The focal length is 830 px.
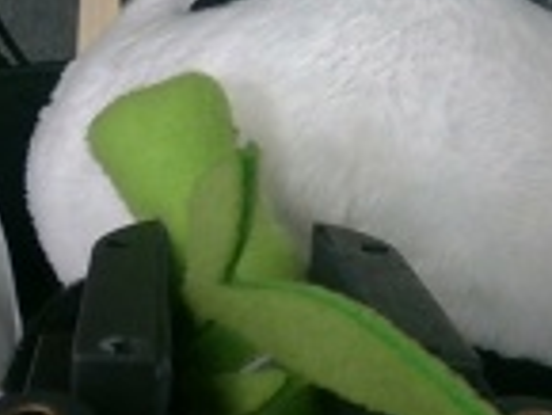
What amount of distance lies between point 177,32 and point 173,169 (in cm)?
4.2

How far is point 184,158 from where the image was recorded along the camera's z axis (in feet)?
0.327

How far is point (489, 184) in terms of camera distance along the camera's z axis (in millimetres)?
109

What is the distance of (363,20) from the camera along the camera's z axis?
11.7 cm

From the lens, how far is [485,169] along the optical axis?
109 millimetres

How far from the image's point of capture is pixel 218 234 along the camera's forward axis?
0.310ft

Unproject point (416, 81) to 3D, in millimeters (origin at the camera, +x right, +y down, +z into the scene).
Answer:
(17, -16, 110)

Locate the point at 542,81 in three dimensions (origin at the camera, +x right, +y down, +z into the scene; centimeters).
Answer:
(3.5, -1.7, 11.7)

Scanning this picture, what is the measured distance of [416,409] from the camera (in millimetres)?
71

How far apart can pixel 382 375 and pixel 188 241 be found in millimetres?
33

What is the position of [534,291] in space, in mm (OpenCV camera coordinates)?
(33, 11, 112)

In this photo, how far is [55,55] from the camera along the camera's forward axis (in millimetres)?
1064

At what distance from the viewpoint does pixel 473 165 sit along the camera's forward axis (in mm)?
109

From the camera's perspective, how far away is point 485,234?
11.0 cm
